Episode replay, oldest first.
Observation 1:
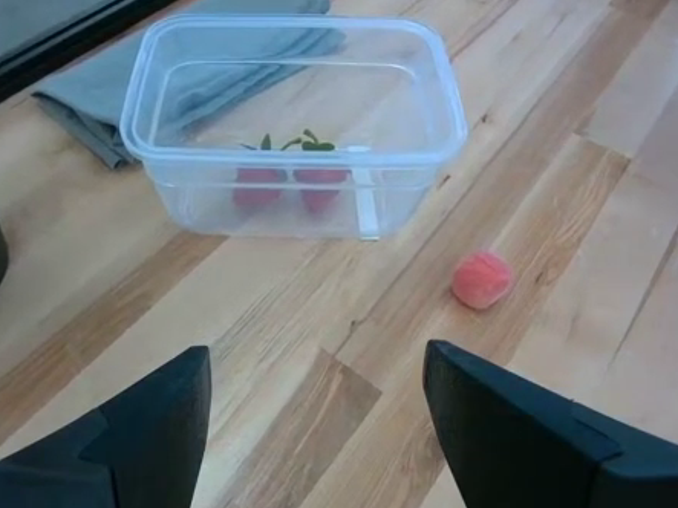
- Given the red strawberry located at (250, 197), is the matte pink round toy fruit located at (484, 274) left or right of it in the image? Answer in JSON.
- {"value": "right"}
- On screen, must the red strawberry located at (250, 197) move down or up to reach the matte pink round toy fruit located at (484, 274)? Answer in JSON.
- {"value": "down"}
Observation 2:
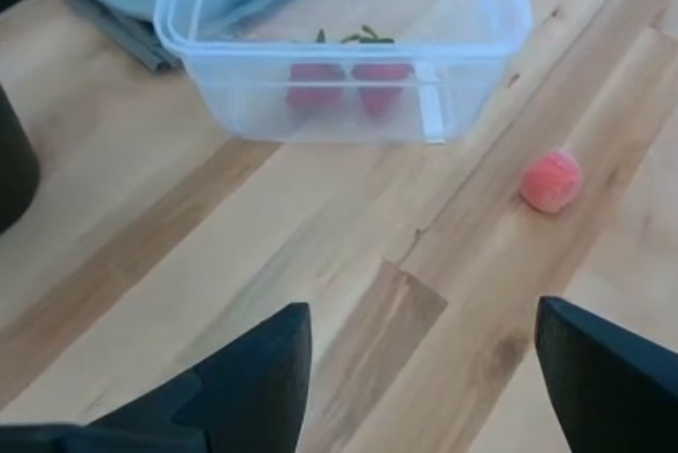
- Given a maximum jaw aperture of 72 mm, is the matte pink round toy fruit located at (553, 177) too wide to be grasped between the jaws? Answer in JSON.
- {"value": false}
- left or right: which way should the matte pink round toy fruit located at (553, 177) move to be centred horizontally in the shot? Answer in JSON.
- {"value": "left"}
